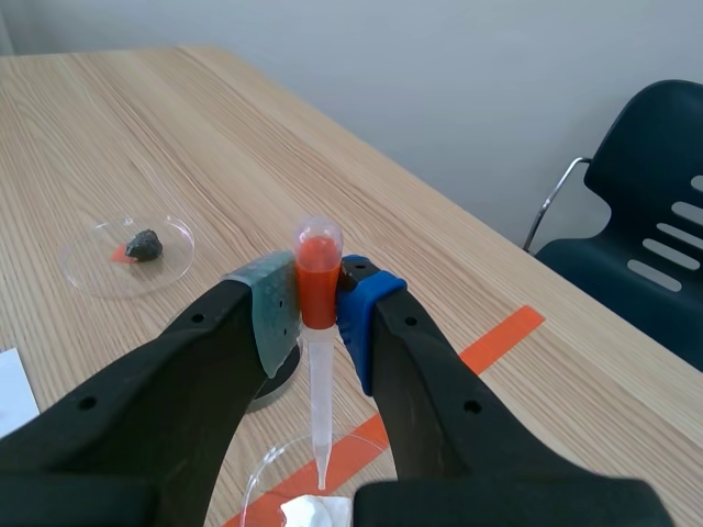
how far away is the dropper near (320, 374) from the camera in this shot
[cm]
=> Along the camera's viewing axis, the dropper near (320, 374) is 12.9 cm out.
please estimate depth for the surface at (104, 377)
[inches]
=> The surface at (104, 377) appears at a camera distance of 2.6 in.
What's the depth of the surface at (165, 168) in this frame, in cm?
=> The camera sees the surface at (165, 168) at a depth of 43.2 cm.
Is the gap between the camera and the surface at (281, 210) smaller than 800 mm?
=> Yep
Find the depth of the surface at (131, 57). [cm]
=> Measured from the camera, the surface at (131, 57) is 64.3 cm away.
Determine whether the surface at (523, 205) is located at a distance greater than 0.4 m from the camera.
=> Yep
